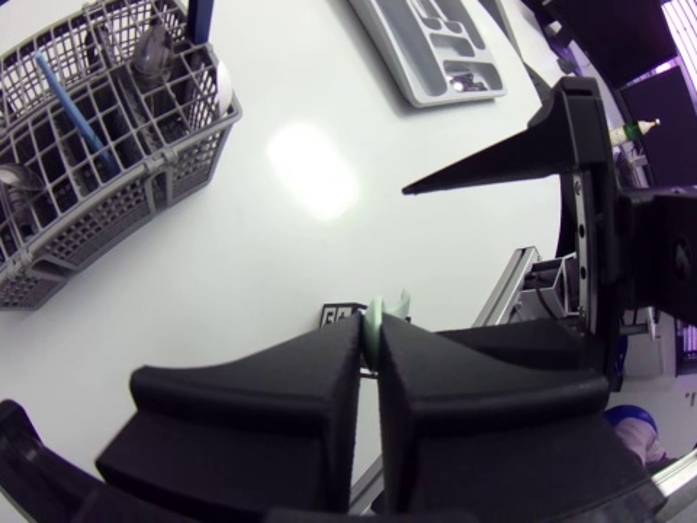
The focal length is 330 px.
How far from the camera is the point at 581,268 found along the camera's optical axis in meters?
0.128

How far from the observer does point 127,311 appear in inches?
8.96

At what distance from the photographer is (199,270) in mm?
264

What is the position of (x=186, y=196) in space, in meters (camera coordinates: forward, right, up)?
(0.260, -0.143, 0.054)

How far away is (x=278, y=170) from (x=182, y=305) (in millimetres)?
157

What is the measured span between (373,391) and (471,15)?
674 mm

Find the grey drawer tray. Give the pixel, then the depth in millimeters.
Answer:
(429, 57), 409 millimeters

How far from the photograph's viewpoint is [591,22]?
70.0cm

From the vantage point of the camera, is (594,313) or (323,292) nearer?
(594,313)

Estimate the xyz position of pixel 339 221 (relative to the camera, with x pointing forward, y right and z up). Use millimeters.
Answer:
(338, -10, 41)

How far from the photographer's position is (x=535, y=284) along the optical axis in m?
0.414

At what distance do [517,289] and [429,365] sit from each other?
1.381 ft

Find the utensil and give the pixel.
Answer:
(378, 323)

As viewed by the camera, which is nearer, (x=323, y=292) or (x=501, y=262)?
(x=323, y=292)

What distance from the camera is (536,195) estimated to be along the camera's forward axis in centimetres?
56.3

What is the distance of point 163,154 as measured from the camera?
150 mm

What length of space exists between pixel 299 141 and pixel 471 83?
365mm

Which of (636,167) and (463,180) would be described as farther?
(636,167)

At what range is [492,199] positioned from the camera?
480 mm
